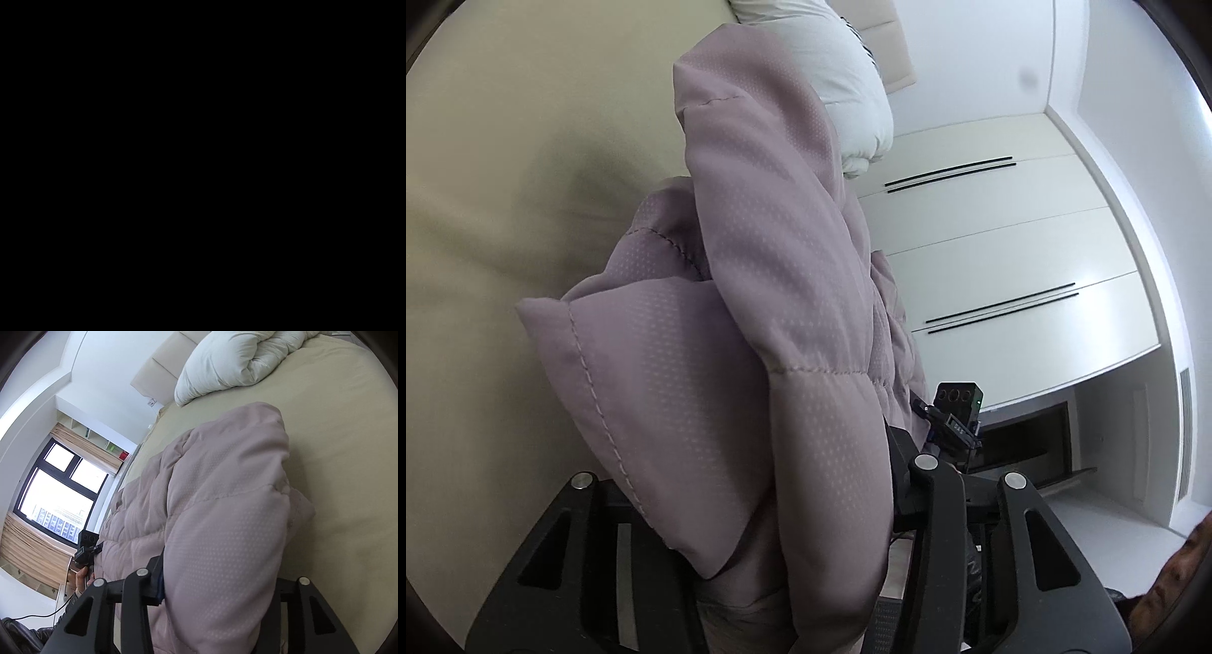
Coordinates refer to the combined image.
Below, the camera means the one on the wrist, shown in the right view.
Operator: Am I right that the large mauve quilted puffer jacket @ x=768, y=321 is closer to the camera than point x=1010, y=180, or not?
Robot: yep
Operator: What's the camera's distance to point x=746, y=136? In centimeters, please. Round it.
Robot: roughly 7 cm
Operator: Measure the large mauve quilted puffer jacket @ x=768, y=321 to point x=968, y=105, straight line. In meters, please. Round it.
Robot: roughly 2.51 m
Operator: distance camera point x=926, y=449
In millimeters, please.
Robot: roughly 443 mm
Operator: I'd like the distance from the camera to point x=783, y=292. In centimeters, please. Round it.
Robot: roughly 7 cm
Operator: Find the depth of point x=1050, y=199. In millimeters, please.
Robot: roughly 1424 mm
